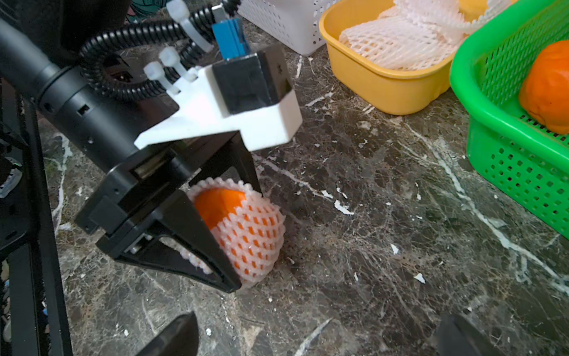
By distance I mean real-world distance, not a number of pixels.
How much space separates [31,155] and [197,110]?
15.46 inches

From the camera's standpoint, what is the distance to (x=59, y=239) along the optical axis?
322mm

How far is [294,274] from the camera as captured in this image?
0.243 m

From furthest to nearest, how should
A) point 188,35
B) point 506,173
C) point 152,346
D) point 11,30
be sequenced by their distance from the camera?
1. point 506,173
2. point 11,30
3. point 188,35
4. point 152,346

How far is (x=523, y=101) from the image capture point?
9.62 inches

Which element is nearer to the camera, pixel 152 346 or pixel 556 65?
pixel 152 346

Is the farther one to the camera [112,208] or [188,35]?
[112,208]

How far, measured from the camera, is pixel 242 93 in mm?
123

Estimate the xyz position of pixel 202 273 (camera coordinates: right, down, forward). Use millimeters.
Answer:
(-51, 56, 187)

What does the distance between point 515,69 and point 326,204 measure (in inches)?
8.71

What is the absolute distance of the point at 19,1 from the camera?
119 millimetres

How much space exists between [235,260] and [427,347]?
14.8 cm

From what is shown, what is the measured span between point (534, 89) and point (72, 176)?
0.506m

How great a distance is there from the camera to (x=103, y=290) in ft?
0.910

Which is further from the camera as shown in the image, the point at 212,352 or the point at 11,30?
the point at 212,352

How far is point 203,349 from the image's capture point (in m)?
0.230

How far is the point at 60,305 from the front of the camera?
280 mm

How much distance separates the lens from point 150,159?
16.4 centimetres

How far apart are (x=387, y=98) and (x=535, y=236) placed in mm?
174

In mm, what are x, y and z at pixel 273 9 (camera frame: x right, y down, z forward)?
(-13, -195, 344)

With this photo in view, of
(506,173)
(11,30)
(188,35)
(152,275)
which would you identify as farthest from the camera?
(152,275)

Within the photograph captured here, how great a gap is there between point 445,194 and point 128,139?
0.828ft

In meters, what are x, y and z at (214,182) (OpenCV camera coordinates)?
(-0.046, 0.002, 0.196)
